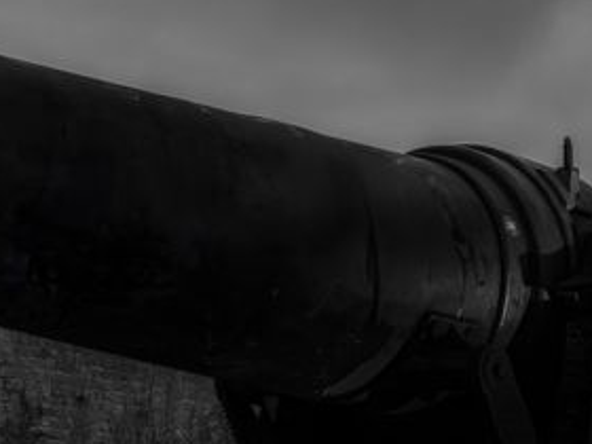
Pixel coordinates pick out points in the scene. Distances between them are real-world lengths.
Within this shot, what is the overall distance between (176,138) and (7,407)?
7.17 metres

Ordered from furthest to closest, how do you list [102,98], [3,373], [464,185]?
[3,373]
[464,185]
[102,98]

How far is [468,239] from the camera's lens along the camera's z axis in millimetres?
3394

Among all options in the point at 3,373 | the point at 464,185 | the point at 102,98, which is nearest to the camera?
the point at 102,98

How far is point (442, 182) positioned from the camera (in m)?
3.47

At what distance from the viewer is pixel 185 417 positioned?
11181 mm

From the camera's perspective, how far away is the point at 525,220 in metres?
3.55

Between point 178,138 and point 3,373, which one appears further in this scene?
point 3,373

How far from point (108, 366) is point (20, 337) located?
0.85 metres

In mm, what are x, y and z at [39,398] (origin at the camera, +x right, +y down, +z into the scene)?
(-1744, 1199, 9986)

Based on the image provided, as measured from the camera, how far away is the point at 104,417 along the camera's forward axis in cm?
1049

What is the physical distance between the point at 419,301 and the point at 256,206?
495 millimetres

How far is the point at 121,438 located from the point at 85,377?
58 centimetres

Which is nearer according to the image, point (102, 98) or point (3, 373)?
point (102, 98)

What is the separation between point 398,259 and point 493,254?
0.33 metres

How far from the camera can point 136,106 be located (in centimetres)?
293

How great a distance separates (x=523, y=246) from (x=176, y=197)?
1010 millimetres

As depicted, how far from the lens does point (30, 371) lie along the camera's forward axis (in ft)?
32.7

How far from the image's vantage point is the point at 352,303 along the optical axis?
315 cm

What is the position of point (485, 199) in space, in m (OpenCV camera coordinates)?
(0.46, -0.05, 3.53)

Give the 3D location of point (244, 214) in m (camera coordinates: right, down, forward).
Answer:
(-0.10, -0.02, 2.96)

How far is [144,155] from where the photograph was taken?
9.34ft
